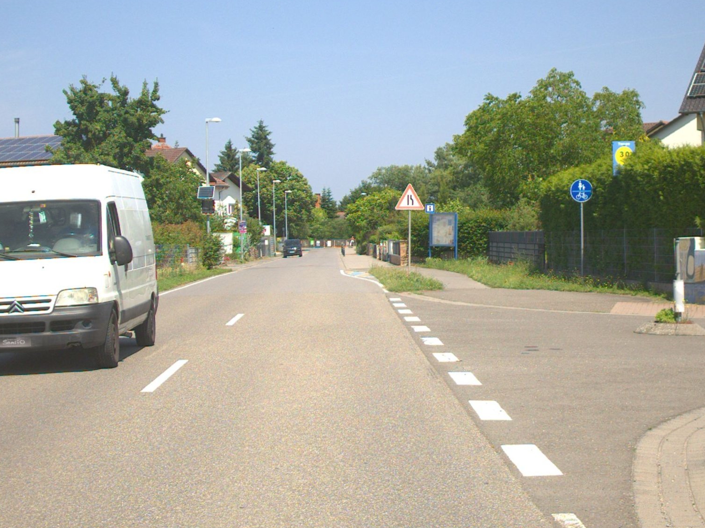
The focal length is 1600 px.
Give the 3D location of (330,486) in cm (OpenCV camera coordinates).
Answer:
(-13, 133, 962)

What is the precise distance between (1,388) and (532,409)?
557cm

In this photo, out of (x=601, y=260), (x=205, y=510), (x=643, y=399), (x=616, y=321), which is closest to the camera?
(x=205, y=510)

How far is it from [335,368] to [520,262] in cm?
4441

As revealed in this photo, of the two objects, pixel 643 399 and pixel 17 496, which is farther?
pixel 643 399

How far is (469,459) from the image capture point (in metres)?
10.8

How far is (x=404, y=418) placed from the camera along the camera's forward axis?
1325cm

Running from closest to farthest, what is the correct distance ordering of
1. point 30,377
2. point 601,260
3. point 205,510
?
point 205,510 < point 30,377 < point 601,260

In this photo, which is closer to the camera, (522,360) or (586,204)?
(522,360)

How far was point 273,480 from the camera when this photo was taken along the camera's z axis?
32.4ft

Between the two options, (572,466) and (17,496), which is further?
(572,466)

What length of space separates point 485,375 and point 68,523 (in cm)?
928

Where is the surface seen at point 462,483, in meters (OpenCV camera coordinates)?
(0.68, 1.34, 9.89)

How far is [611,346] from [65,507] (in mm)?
14091

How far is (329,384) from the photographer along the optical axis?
16209 mm

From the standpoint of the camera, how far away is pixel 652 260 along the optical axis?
38509 millimetres

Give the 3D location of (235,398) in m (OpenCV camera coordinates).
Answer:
(-1.08, 1.24, 14.83)

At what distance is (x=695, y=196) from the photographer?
35.3 metres

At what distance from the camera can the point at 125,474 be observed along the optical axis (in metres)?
10.1

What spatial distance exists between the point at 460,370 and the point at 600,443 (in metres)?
6.12

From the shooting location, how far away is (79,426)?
12604 millimetres

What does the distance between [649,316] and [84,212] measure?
42.8 ft

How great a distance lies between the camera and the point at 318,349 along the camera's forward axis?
2083cm
